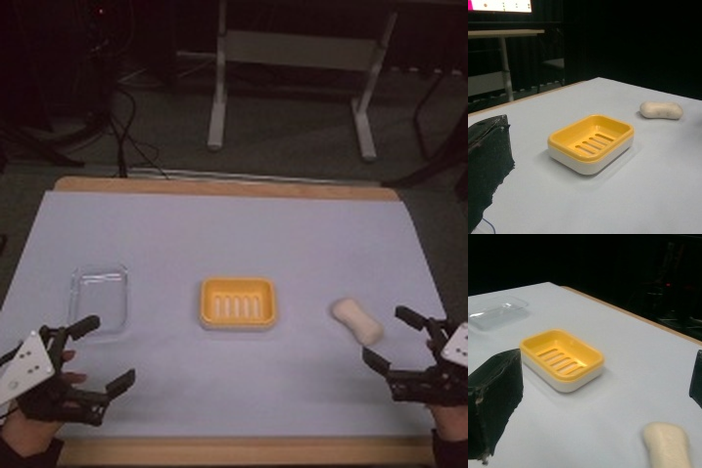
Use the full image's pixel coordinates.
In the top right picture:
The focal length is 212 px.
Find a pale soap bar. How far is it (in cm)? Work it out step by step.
Pixel: (661, 109)
Edges: (640, 109), (682, 111)
Size in pixels = sqrt((682 - 640)**2 + (111 - 109)**2) = 42 px
True size ~ 9.4 cm
Distance = focal length * true size / size in pixels = 212 * 9.4 / 42 = 47.4 cm
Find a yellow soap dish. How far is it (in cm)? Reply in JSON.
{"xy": [591, 143], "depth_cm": 35.7}
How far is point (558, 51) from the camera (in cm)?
242.7
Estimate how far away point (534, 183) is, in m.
0.28
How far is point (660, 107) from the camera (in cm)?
46.8
